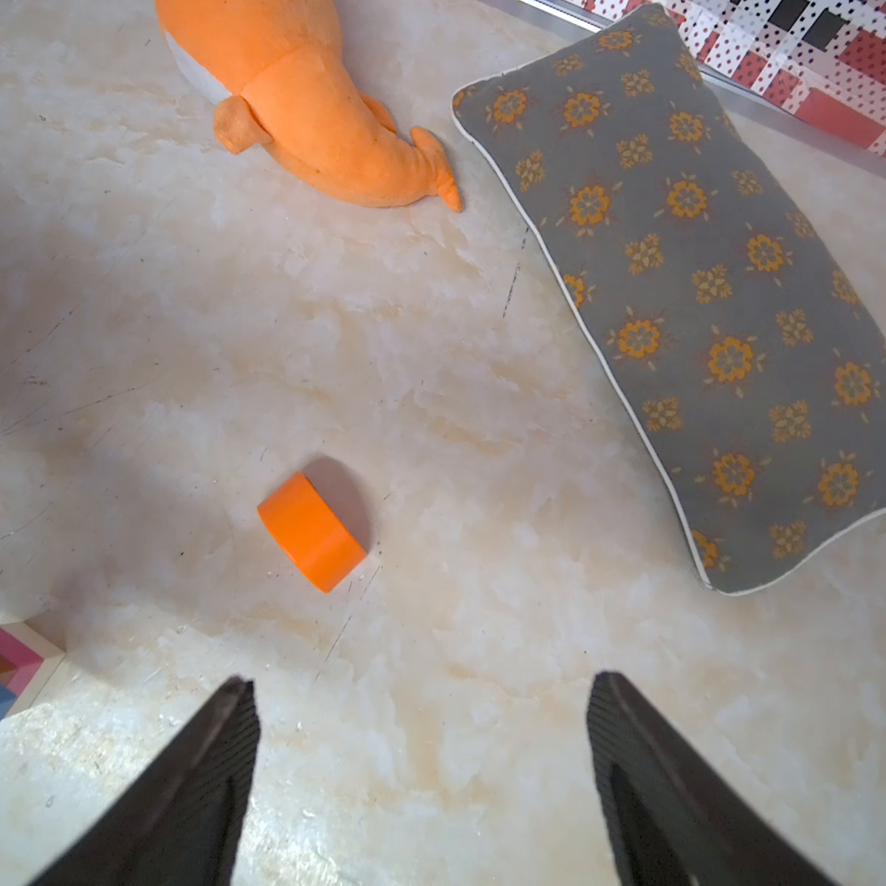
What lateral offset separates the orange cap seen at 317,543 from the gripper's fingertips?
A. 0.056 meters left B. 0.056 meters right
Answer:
A
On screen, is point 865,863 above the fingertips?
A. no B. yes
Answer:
A
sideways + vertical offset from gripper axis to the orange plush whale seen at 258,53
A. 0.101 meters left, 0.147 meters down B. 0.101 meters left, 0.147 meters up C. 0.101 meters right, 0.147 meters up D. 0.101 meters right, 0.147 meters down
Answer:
B
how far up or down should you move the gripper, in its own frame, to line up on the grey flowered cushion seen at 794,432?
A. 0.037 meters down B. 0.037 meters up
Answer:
A
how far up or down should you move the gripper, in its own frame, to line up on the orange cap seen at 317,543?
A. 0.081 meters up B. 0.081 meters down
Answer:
B
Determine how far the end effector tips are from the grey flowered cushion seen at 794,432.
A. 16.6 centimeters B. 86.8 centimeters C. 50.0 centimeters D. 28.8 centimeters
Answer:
D
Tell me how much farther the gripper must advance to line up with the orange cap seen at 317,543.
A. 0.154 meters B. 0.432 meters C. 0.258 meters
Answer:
A
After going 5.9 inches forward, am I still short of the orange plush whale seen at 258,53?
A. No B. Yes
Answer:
B
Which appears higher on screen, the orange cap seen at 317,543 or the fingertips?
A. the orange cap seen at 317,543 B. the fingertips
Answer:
A
